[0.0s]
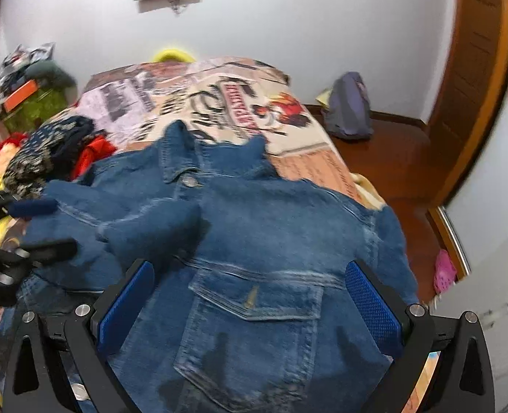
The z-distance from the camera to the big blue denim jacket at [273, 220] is 28 cm.
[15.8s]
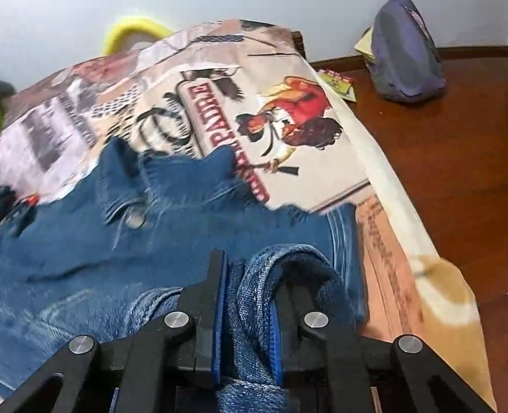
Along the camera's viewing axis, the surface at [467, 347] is 20 cm out.
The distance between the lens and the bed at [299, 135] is 42 cm.
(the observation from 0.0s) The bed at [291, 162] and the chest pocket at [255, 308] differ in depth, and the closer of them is the chest pocket.
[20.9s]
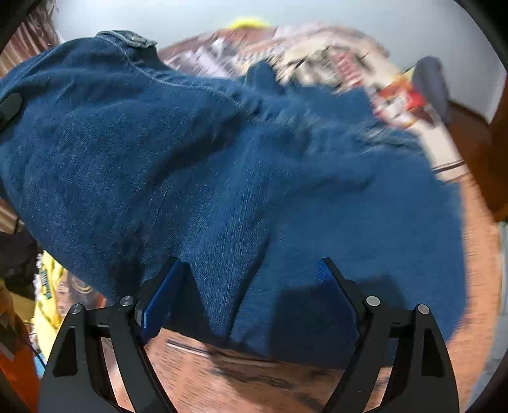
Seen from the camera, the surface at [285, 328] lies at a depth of 10 cm.
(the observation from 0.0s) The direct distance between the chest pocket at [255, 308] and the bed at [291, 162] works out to 27 cm.
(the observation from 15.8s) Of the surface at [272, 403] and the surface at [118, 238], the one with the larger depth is the surface at [118, 238].
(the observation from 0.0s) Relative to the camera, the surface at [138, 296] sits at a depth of 9 cm.
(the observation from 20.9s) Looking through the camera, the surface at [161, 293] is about 7 cm away.
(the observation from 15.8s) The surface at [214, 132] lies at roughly 45 cm from the camera.
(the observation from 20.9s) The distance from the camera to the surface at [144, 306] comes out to 6 cm.
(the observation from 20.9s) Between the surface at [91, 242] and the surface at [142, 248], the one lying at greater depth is the surface at [142, 248].
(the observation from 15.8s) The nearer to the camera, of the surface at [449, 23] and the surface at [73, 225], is the surface at [73, 225].
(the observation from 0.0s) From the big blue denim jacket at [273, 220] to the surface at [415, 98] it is 197 cm.
